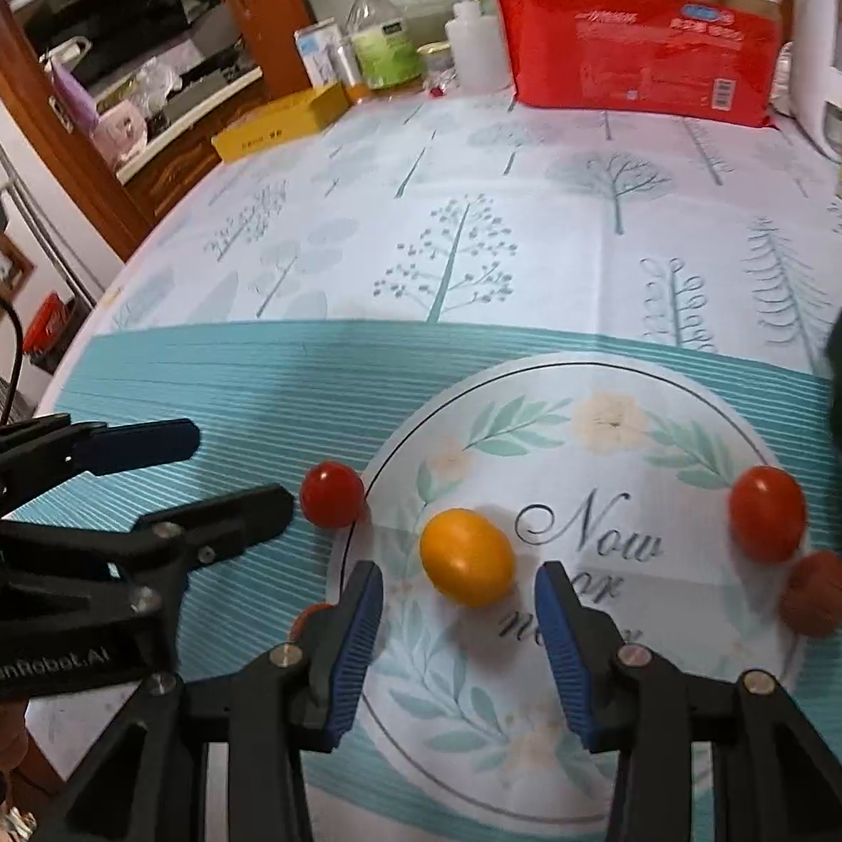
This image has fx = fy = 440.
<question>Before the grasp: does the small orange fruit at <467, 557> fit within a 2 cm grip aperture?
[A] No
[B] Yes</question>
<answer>[A]</answer>
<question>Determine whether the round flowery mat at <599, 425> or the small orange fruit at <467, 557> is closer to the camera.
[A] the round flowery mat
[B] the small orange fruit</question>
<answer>[B]</answer>
